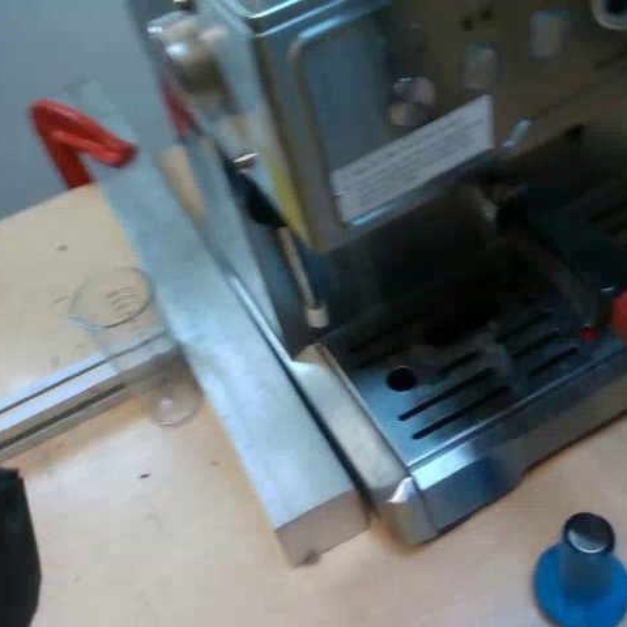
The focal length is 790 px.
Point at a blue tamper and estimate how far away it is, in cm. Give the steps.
Pixel: (583, 575)
Endpoints: (534, 569), (626, 569)
Span in pixels = 626 − 534 = 92 px
Physical span ≈ 4.7 cm
Depth = focal length × physical span / span in pixels = 790 × 4.7 / 92 = 40.4 cm
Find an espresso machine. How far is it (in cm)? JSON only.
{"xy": [397, 118], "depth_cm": 28.8}
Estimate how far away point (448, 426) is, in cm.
45.2
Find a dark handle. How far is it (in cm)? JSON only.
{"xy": [561, 242], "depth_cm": 33.4}
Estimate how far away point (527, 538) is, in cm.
46.1
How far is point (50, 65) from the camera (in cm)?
93.3
